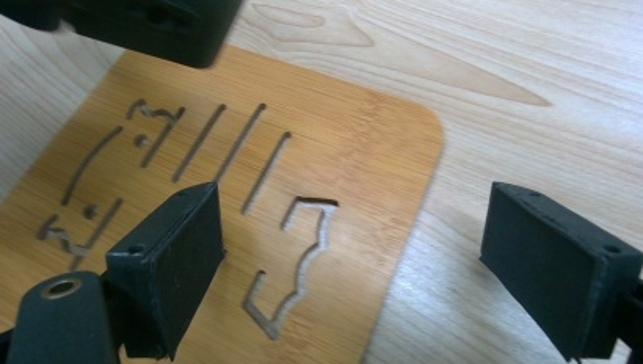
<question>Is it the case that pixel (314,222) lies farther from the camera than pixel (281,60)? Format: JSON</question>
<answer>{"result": false}</answer>
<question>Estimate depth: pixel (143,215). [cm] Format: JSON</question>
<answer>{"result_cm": 12.1}</answer>
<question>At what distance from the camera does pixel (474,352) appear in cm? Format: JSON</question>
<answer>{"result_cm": 9.8}</answer>
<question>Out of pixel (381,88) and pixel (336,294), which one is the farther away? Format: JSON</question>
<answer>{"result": "pixel (381,88)"}</answer>
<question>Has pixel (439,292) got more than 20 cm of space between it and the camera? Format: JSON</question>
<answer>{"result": false}</answer>
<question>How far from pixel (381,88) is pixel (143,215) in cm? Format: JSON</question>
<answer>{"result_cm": 10.1}</answer>
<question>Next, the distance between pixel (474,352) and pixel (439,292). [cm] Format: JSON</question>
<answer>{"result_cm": 1.8}</answer>
